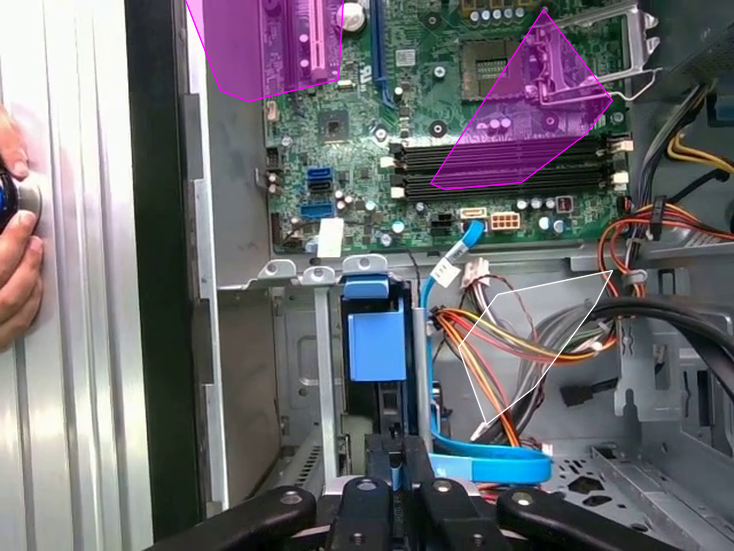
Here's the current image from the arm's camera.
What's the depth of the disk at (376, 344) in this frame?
174 millimetres
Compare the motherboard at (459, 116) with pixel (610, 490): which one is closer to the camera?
Pixel (610, 490)
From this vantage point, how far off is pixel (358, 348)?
174 millimetres
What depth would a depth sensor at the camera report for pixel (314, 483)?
248 millimetres
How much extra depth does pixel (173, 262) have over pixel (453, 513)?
67 millimetres
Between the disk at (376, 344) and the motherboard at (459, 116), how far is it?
201 millimetres
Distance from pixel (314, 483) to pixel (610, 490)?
173 millimetres
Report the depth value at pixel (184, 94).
166 millimetres
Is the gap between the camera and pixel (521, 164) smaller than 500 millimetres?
Yes
